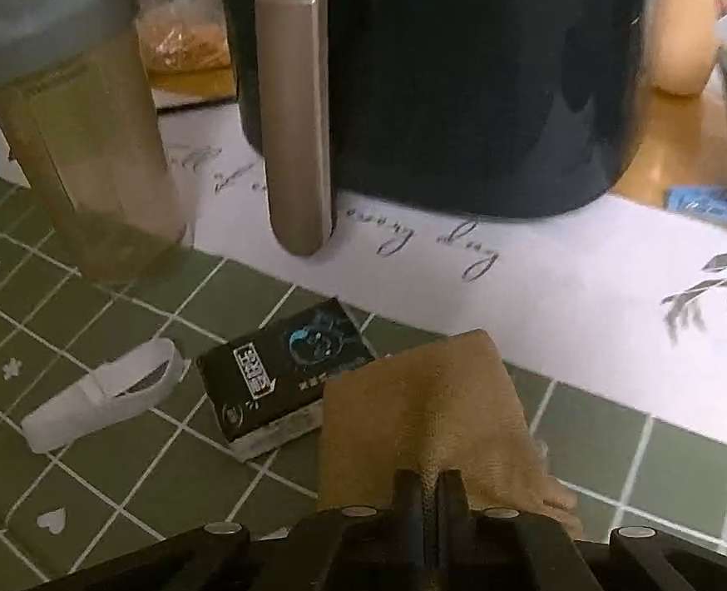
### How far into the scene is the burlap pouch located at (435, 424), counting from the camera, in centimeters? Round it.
The depth is 15 centimeters.

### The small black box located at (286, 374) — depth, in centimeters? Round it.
26 centimeters, roughly.

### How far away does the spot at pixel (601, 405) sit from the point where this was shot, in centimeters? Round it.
Roughly 26 centimeters.

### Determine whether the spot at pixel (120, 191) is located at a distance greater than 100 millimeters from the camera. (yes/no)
Yes.

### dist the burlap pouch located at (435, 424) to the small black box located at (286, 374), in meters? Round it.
Looks like 0.12 meters.

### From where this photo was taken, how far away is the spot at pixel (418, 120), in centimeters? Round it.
Roughly 31 centimeters from the viewpoint.

